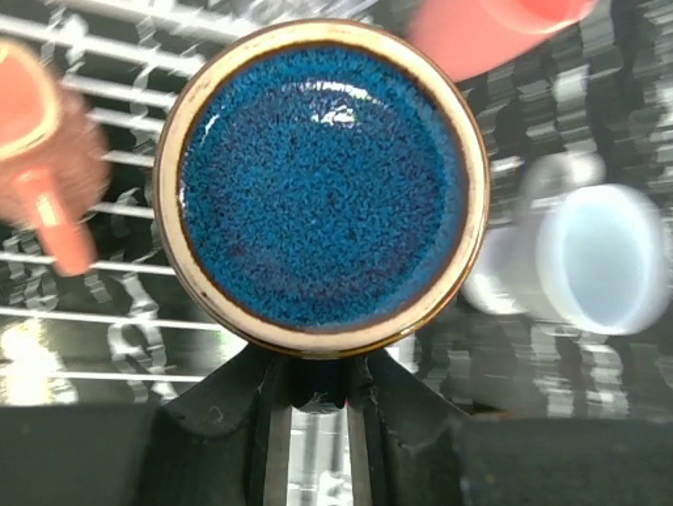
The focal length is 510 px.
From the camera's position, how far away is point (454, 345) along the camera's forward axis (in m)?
0.36

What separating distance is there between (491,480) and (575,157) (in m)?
0.31

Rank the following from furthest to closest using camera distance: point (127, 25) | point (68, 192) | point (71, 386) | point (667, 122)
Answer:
point (667, 122)
point (127, 25)
point (71, 386)
point (68, 192)

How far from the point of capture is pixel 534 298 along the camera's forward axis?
0.30 meters

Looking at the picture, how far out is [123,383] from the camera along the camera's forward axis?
0.947 ft

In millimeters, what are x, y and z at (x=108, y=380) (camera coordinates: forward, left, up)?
(286, 131, -73)

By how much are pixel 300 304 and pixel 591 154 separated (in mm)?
400

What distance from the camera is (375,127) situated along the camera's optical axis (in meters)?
0.10

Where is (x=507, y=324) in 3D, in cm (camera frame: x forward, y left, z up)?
(37.7, -12.6, -5.3)

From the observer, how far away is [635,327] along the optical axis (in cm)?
29.1

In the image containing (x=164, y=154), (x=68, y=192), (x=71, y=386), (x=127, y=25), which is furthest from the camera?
(x=127, y=25)

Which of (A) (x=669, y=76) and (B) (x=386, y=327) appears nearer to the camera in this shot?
(B) (x=386, y=327)

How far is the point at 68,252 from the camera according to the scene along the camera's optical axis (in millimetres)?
215

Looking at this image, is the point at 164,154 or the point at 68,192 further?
the point at 68,192

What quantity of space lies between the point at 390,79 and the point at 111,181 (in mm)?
248

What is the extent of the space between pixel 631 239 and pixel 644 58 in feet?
0.76

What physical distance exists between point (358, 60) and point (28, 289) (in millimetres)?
259

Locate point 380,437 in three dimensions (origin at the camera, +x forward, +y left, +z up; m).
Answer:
(0.075, -0.006, -0.027)

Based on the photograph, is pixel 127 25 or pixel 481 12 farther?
pixel 127 25

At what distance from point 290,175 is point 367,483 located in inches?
2.23

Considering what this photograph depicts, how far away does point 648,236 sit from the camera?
30.7 cm

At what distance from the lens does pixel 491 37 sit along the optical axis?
298mm

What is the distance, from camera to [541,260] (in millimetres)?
284
